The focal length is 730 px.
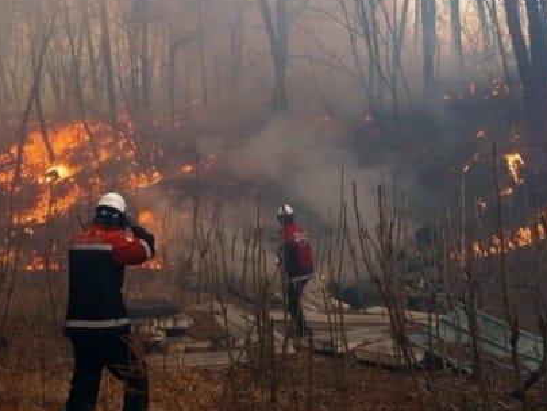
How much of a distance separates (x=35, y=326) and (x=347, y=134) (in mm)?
15798

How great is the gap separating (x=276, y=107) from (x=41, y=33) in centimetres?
1251

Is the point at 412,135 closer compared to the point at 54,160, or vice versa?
the point at 412,135

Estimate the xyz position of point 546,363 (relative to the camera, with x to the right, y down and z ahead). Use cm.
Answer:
(135, 78, 357)

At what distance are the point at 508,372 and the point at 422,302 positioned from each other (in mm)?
4637

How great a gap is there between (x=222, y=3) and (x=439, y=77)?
11227 millimetres

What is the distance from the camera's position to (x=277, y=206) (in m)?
19.5

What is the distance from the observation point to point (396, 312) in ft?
14.7

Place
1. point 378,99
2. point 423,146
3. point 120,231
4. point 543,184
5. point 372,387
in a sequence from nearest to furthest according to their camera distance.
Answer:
point 120,231 → point 372,387 → point 543,184 → point 423,146 → point 378,99

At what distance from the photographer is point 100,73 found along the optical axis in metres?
42.5

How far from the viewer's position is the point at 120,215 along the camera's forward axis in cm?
556

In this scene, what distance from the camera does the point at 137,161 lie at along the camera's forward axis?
82.0 feet

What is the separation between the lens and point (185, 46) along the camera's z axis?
36214 mm

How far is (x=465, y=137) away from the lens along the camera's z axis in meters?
20.2

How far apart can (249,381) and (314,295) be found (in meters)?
7.33

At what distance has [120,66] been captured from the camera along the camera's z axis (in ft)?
132

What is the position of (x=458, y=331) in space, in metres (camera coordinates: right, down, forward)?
(1.51, 1.03, 5.92)

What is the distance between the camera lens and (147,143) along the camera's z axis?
26247 mm

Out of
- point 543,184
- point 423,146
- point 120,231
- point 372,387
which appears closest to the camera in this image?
point 120,231

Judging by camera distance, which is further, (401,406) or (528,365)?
(528,365)

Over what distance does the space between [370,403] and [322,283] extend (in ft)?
5.40

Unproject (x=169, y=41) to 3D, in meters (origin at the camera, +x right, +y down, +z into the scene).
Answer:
(-5.03, -7.96, 35.62)

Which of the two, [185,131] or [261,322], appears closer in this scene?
[261,322]
